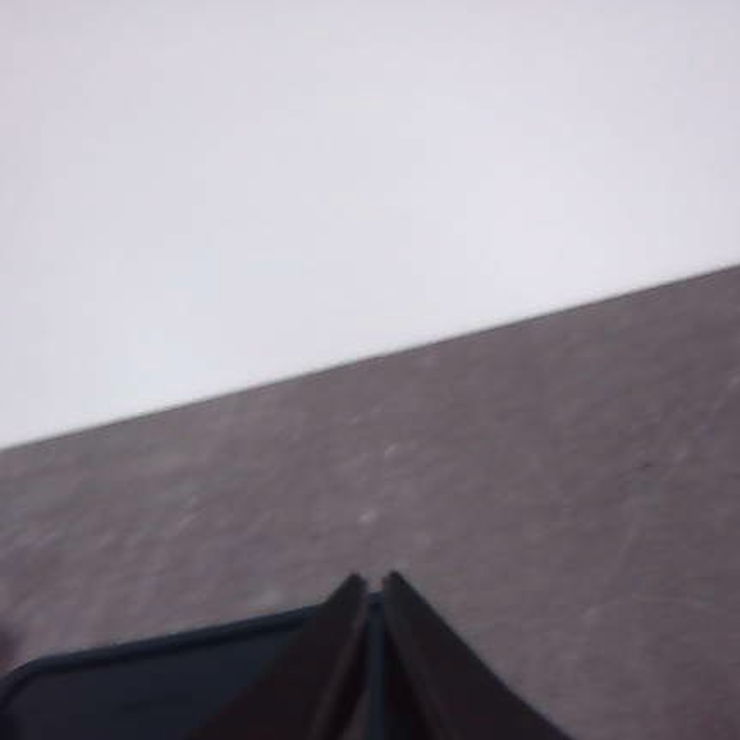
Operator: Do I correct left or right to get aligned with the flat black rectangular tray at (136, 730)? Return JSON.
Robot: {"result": "left"}
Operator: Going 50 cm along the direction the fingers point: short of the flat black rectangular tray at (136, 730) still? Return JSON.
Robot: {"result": false}
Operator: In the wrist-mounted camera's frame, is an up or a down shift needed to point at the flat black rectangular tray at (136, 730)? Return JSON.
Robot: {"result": "down"}
